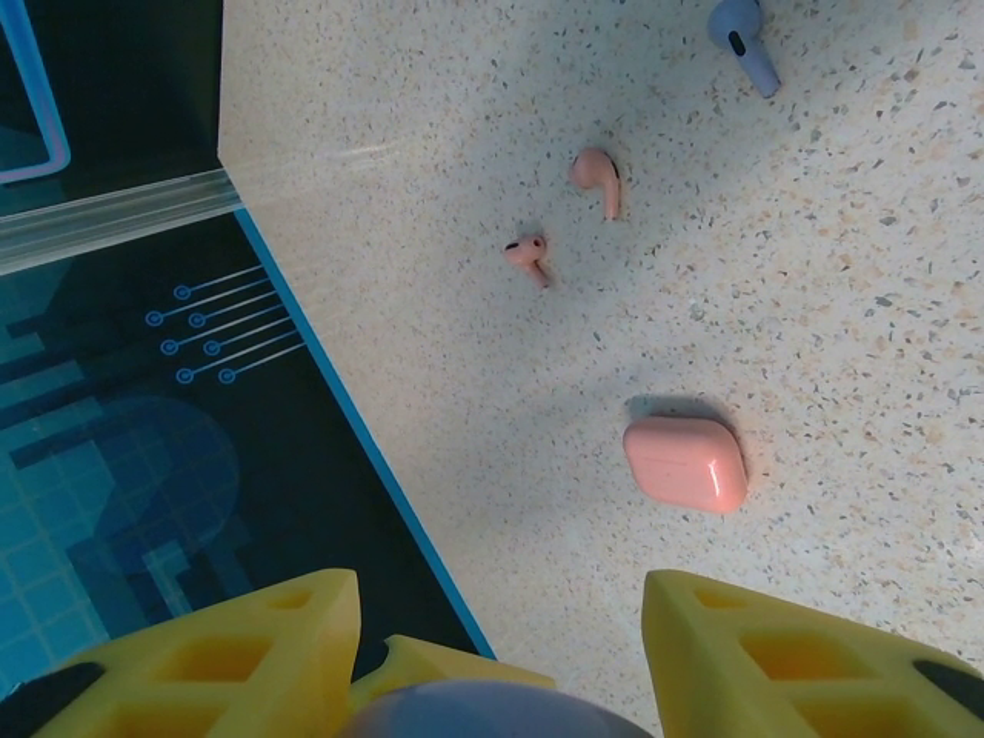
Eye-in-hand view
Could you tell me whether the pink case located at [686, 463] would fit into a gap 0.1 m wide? yes
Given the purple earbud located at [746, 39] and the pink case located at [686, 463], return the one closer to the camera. the purple earbud
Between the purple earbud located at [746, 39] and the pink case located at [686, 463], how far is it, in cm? 16.5 cm
